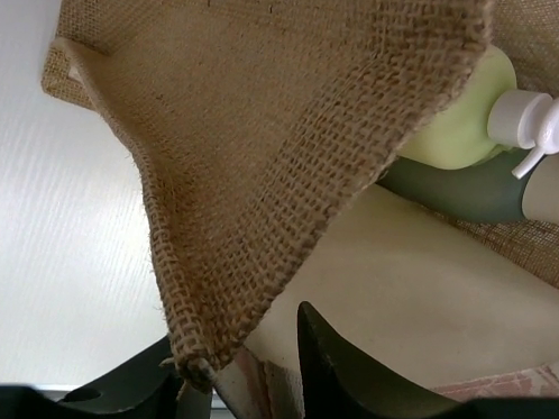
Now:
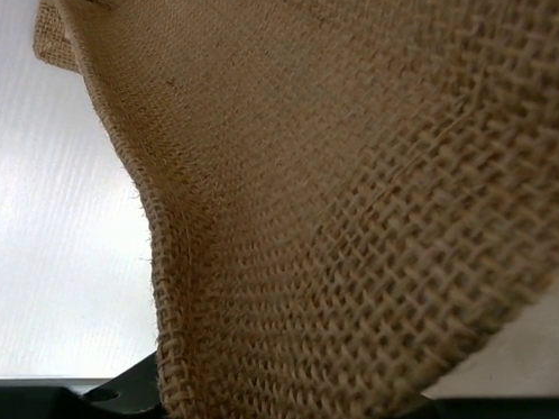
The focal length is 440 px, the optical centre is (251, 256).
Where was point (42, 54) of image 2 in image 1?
[48, 89]
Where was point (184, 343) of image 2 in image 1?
moved
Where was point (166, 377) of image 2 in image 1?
on the gripper
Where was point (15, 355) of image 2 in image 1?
[3, 362]
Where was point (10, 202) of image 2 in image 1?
[10, 217]
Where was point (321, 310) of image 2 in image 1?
moved
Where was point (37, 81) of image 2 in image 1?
[42, 112]
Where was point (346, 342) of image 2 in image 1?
moved
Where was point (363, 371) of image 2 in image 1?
on the gripper
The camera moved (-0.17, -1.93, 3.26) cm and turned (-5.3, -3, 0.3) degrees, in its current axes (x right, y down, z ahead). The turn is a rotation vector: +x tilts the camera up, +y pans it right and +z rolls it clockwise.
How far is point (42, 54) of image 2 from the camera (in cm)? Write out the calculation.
In image 1: (48, 89)
Lens distortion: small
Without the rotation = (48, 89) rotated by (5.3, 3, -0.3) degrees = (67, 46)
Disparity in x = 67 - 42 = 25 px
Pixels from centre = 67 - 251 = -184 px
Depth = (focal length · move right - pixels from centre · move ahead) / disparity = (440 · (-0.17) - (-184) · 3.26) / 25 = (-74.8 - (-599.84)) / 25 = 525.04 / 25 = 21.0 cm
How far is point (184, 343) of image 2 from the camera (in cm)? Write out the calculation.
In image 1: it moved, so can't triangulate
Depth ≈ 8.2 cm
